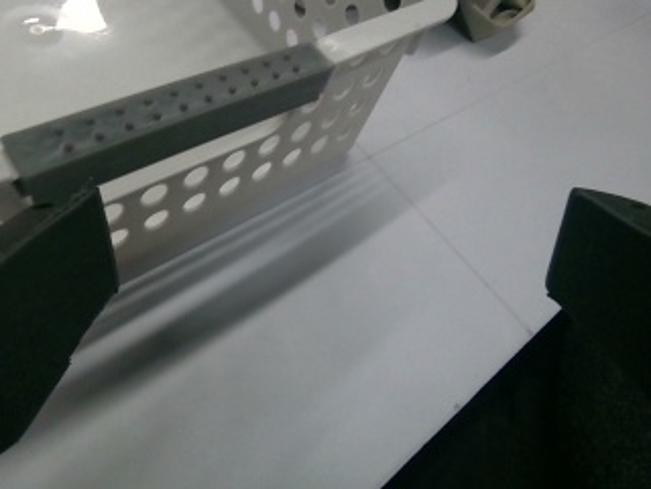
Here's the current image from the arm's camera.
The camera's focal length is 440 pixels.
Please compute the straight-line distance between point (45, 430) and point (318, 82).
1. 5.1 inches
2. 1.1 inches
3. 2.4 inches
Answer: 1.
Range to point (218, 58)?
1. 16.3 inches
2. 8.9 inches
Answer: 2.
How far back from the lens is point (320, 371)?
1. 12.7 inches
2. 6.3 inches
3. 3.1 inches
4. 1.5 inches
Answer: 2.
